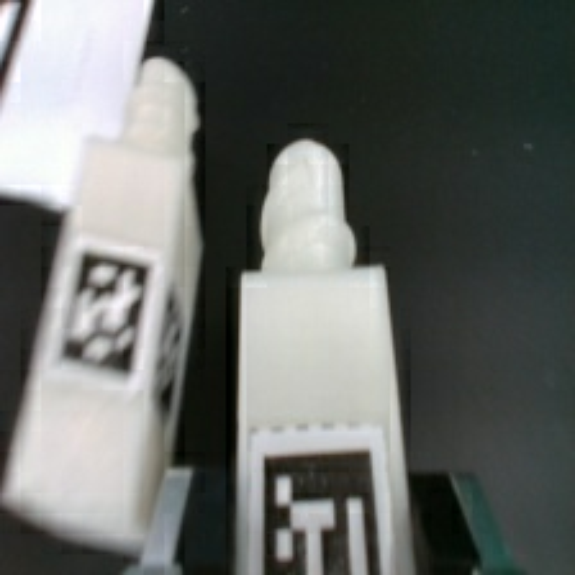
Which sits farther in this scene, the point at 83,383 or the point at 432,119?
the point at 432,119

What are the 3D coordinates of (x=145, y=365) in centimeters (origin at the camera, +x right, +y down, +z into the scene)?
(-3.7, 1.2, 10.3)

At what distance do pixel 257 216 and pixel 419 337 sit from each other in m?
0.063

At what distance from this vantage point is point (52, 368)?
0.101m

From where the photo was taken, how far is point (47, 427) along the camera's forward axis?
0.320 ft

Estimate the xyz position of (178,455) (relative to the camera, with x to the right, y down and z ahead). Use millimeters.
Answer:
(-35, 30, 126)

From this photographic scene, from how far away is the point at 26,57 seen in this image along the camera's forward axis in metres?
0.160

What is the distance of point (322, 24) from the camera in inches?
6.84

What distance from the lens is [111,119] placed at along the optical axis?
0.508 feet

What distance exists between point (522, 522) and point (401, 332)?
0.049 meters

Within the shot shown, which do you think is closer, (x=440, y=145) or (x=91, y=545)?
(x=91, y=545)

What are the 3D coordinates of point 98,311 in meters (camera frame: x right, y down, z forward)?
(-0.050, 0.004, 0.105)

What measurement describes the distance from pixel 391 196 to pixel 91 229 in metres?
0.103

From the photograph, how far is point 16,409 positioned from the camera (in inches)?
5.05

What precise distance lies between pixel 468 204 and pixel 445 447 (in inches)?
2.19

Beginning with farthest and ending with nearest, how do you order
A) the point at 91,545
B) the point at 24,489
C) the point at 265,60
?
the point at 265,60, the point at 91,545, the point at 24,489

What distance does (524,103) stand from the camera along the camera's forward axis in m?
0.170

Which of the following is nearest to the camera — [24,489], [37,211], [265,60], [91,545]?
[24,489]

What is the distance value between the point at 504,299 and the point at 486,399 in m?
0.024

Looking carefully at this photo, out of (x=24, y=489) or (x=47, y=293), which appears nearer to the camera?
(x=24, y=489)

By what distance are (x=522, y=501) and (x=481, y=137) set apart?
80 millimetres

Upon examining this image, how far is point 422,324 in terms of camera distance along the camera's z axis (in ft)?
0.470

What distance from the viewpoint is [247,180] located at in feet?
0.501
